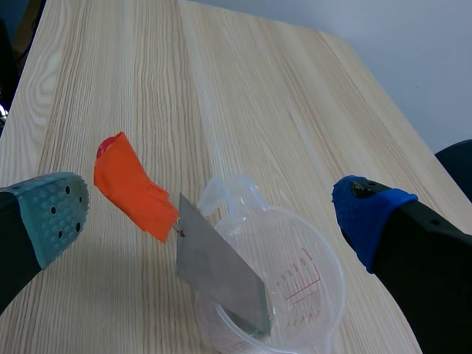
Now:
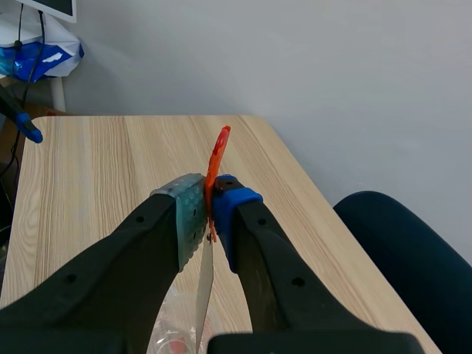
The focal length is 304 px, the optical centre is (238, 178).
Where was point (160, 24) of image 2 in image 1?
out of view
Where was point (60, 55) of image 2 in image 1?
out of view
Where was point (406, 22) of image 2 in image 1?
out of view
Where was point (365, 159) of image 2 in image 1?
[462, 112]
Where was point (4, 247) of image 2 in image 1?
hidden
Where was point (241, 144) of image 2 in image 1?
[320, 60]
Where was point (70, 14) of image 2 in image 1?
out of view
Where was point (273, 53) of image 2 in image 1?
out of view
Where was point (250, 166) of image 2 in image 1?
[331, 86]
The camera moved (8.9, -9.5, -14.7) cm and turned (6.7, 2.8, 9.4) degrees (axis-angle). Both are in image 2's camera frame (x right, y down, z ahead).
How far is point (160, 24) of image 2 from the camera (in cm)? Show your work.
In image 1: out of view, so can't triangulate
Estimated depth ≈ 78.6 cm
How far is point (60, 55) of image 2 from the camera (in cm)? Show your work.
In image 1: out of view, so can't triangulate
Estimated depth ≈ 77.2 cm
